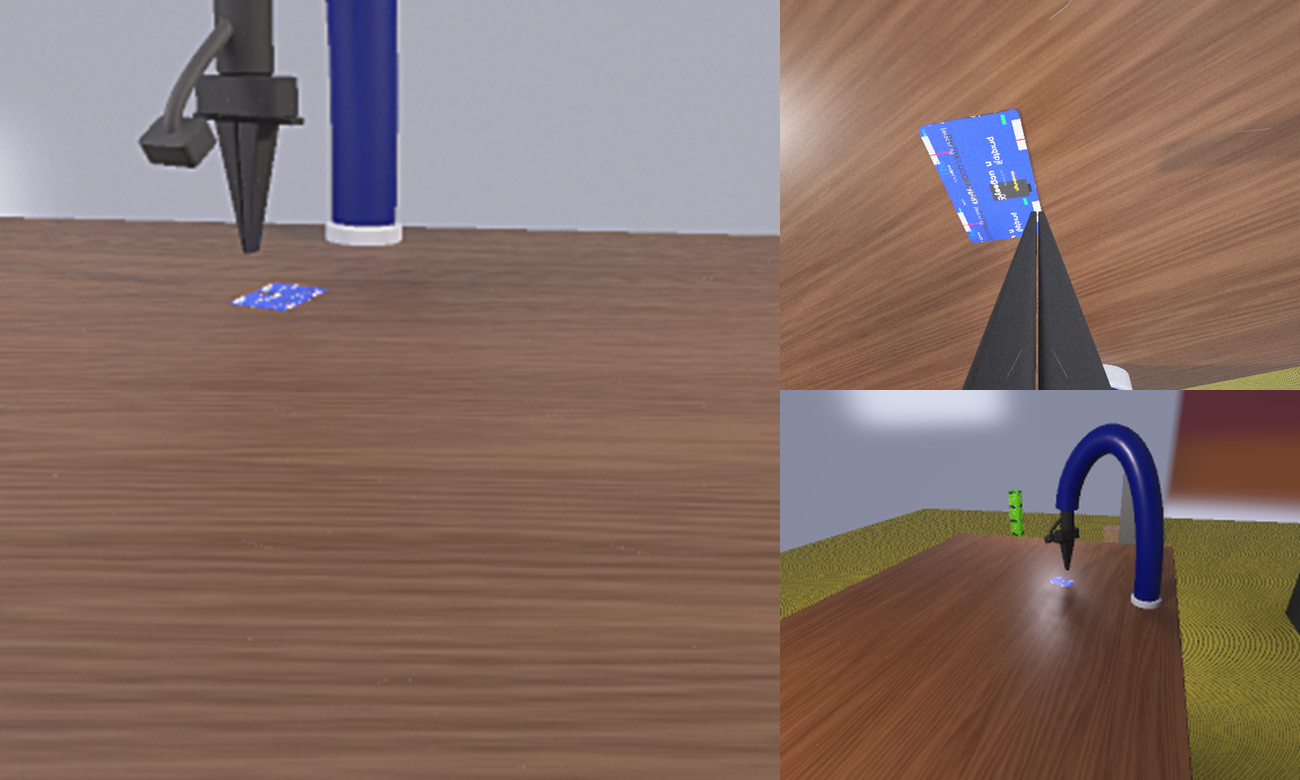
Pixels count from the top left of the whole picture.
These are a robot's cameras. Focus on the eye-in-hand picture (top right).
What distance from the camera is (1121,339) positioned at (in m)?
0.256

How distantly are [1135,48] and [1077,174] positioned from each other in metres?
0.067

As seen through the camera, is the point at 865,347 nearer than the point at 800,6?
No

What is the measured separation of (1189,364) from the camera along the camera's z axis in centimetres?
28.9

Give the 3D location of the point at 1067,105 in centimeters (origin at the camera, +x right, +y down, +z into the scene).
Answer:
(1.4, -4.5, 12.3)

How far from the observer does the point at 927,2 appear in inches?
3.96

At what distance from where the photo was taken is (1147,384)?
32.3cm

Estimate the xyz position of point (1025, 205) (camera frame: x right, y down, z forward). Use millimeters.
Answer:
(-10, 6, 158)

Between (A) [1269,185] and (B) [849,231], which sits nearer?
(A) [1269,185]

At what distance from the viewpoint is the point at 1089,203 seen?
0.518 ft

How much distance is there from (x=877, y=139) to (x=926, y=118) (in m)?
0.031

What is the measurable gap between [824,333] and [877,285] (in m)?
0.116

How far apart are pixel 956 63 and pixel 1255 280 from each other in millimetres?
264

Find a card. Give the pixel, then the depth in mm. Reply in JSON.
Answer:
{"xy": [986, 172], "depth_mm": 144}

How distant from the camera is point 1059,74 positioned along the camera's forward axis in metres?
0.116

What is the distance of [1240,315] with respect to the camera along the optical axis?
22.9 cm

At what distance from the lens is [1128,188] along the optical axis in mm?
151
